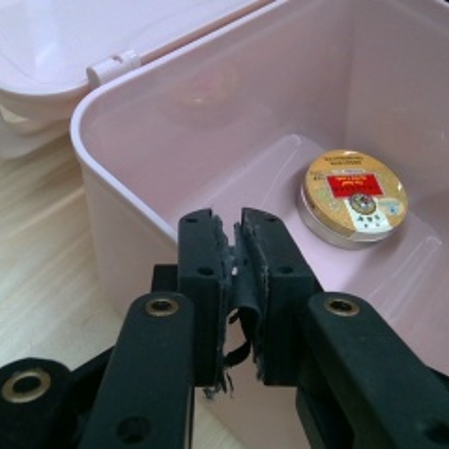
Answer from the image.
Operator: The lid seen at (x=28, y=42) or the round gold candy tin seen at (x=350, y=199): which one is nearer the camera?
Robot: the lid
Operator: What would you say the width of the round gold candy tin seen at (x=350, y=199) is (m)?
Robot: approx. 0.068m
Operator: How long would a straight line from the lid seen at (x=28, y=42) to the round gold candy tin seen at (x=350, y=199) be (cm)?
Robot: approx. 21.5cm
